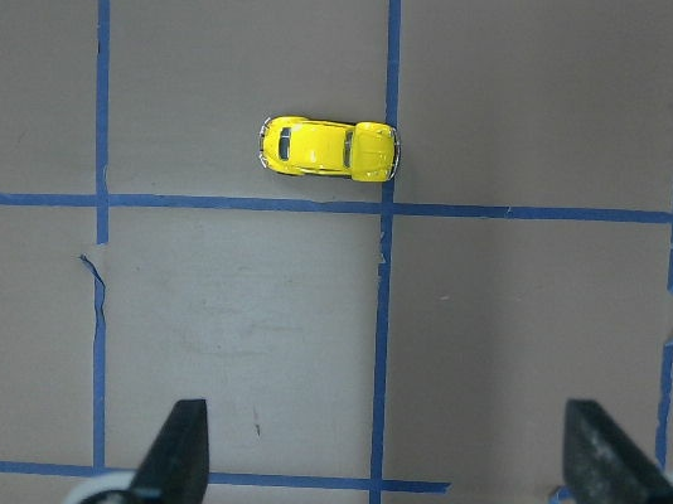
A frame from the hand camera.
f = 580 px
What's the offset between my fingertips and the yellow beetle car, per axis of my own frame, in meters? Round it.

Left 0.04 m / up 0.07 m / forward 0.30 m

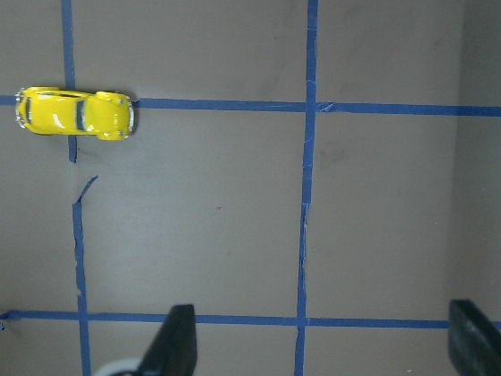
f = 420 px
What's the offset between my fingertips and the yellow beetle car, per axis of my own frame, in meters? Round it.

Left 0.25 m / up 0.08 m / forward 0.25 m

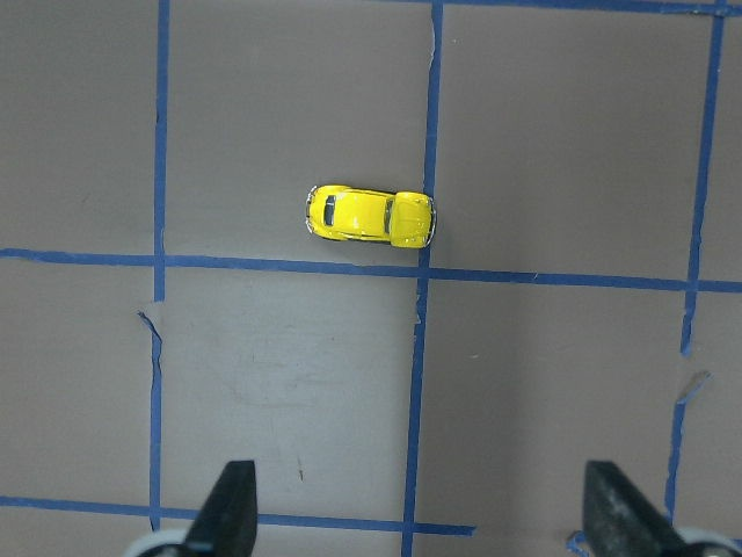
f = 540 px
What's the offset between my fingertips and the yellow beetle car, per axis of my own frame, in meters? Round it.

Left 0.04 m / up 0.08 m / forward 0.29 m

